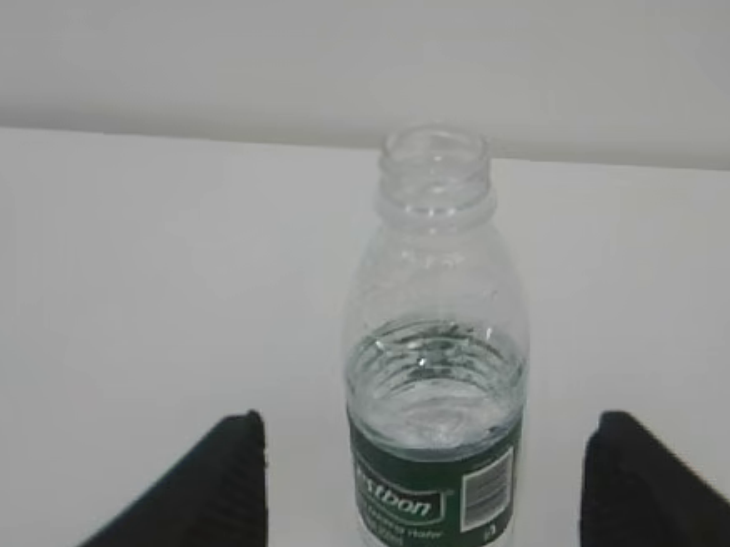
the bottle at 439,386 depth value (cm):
22.9
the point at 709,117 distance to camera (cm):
48.4
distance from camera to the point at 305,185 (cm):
50.3
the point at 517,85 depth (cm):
49.2
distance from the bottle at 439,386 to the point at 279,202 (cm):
27.9
